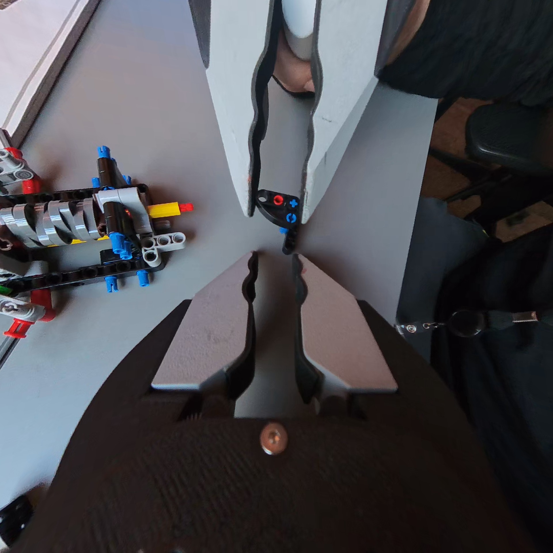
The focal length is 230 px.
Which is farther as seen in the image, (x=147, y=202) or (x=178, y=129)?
(x=178, y=129)

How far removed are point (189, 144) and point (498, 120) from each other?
346 mm

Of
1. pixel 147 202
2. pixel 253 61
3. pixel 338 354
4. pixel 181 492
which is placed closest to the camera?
pixel 181 492

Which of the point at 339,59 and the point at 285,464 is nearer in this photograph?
the point at 285,464

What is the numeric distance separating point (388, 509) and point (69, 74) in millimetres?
274

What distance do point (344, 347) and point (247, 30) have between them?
0.421 ft

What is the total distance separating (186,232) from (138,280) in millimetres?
41

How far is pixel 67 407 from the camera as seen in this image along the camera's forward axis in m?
0.116

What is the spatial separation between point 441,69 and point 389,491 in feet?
0.968

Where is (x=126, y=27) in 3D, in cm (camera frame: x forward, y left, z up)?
(18.2, 11.7, 19.5)

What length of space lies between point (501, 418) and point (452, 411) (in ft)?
0.744

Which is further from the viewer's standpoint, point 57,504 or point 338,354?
point 338,354

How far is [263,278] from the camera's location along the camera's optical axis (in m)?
0.153

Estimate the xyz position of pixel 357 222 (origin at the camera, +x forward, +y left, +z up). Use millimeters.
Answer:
(178, -62, 41)

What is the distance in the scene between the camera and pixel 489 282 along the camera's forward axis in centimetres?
24.0

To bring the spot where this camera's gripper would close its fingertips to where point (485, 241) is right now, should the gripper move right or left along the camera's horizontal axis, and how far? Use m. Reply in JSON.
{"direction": "right", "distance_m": 0.301}

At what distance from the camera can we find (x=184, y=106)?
174mm

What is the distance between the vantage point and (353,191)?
0.605 feet

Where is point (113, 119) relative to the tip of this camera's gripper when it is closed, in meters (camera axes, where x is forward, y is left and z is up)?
(0.008, 0.112, 0.093)

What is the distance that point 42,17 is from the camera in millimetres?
163

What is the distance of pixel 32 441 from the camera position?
0.110 metres

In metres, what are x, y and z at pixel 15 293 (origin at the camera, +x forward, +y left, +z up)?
(0.116, 0.130, -0.008)

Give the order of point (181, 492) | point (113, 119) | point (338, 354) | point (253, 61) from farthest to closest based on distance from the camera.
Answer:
point (113, 119) > point (253, 61) > point (338, 354) > point (181, 492)

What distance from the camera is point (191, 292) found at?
0.466ft

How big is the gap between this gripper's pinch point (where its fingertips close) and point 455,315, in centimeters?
20.8

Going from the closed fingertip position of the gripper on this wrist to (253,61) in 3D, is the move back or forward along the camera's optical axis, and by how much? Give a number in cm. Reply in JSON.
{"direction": "back", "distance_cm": 5.6}

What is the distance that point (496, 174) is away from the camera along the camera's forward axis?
0.856 m
